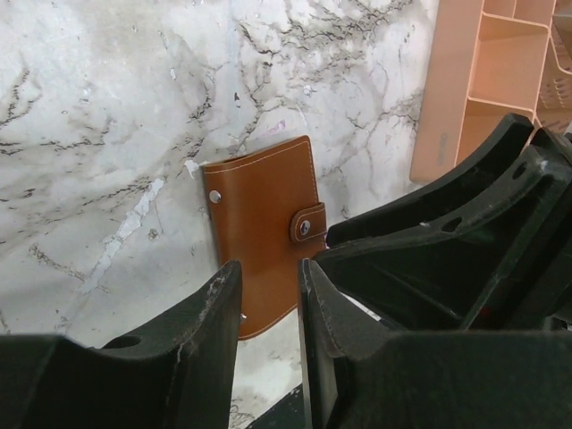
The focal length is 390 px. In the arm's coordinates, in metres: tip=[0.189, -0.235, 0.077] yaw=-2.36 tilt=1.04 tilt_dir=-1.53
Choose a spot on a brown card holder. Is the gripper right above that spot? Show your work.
Brown card holder: at (262, 192)
Spot straight below the gripper: (174, 241)
Offset right in the picture ≈ 0.047 m
Offset up in the picture ≈ 0.022 m
Picture right, in the arm's axes = (cos(yaw), sin(yaw)) = (cos(-2.36), sin(-2.36)) = (-0.710, -0.704)
Picture up, in the arm's axes = (-sin(yaw), cos(yaw)) = (0.704, -0.710)
Move = offset right × picture right + offset up × picture up = 0.047 × (-0.710, -0.704) + 0.022 × (0.704, -0.710) = (-0.018, -0.049) m
New position = tip + move = (0.189, -0.235) + (-0.018, -0.049) = (0.171, -0.284) m
Length of the move = √((-0.018)² + (-0.049)²) = 0.052 m
Lined up (within 0.02 m)? 0.052 ≥ 0.02, so no
